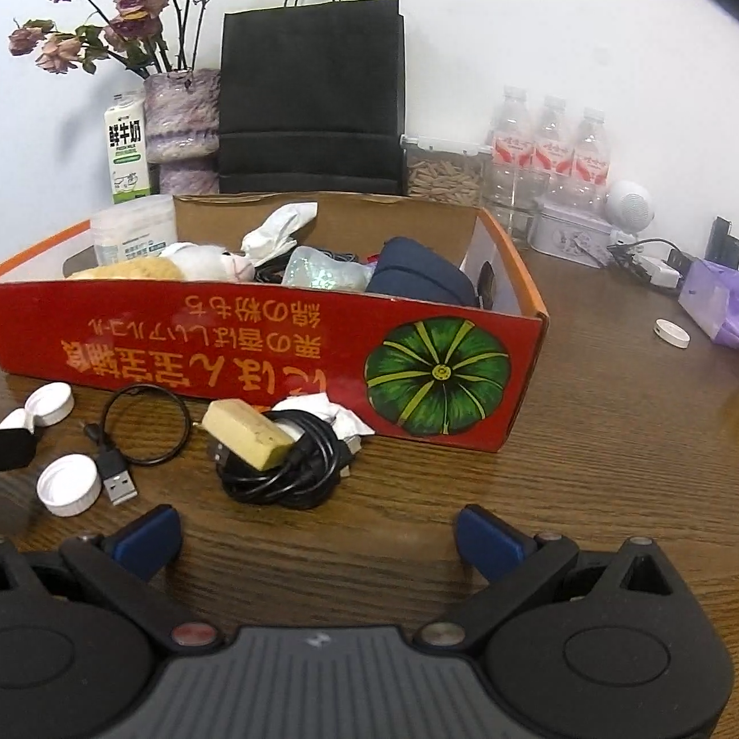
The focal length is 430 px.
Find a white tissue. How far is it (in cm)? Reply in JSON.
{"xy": [346, 423], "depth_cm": 17.2}
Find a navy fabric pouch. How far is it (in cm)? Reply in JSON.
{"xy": [410, 271], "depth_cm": 21.9}
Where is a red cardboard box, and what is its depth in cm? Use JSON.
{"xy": [429, 372], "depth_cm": 16.6}
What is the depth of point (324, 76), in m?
0.42
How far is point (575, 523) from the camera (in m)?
0.15
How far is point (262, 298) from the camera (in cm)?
16.2
